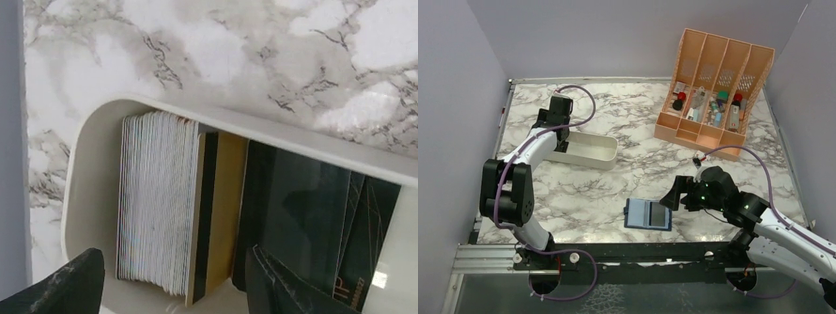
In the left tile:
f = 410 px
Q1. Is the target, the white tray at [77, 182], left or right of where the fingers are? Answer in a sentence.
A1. To grasp the white tray at [77, 182], the jaws have to slide left.

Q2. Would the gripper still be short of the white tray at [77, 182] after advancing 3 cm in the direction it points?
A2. yes

